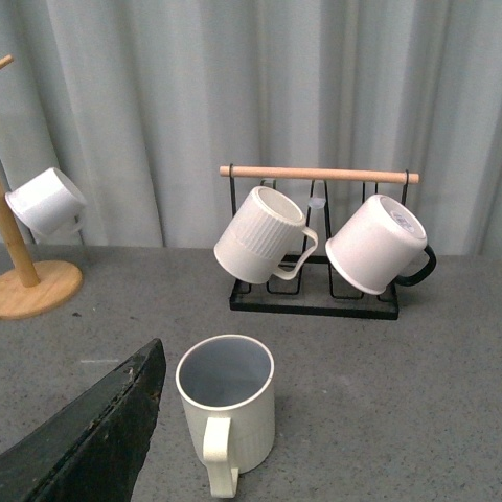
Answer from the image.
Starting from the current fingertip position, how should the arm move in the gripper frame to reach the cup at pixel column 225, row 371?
73 millimetres to the left, then 223 millimetres down, then 210 millimetres forward
